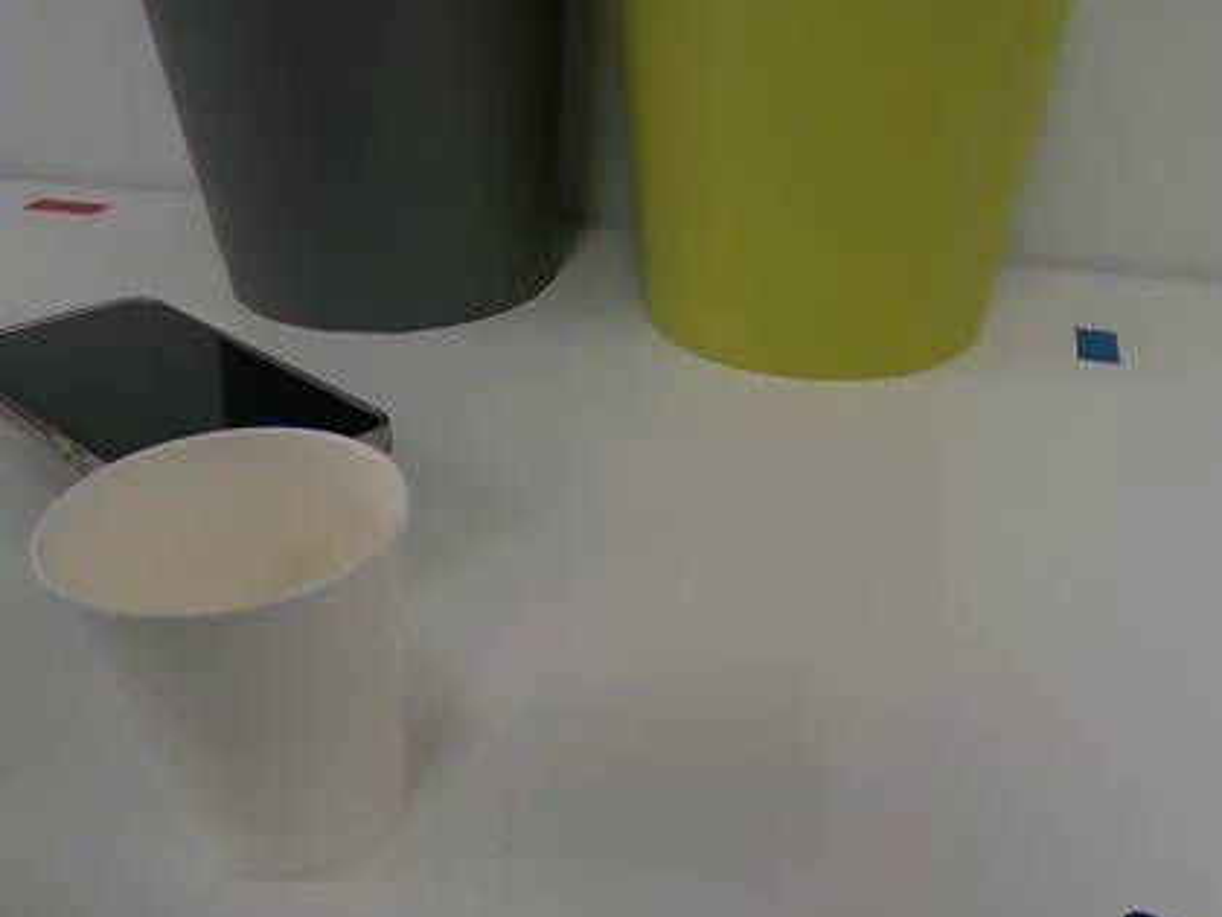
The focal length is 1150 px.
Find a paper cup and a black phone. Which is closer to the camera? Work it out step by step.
Paper cup: at (254, 621), depth ≈ 20.7 cm
Black phone: at (88, 388), depth ≈ 37.3 cm
Comparison: 20.7 < 37.3
Closer: paper cup
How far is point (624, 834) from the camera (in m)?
0.275
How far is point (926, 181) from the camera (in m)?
0.434
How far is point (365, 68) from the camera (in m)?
0.435
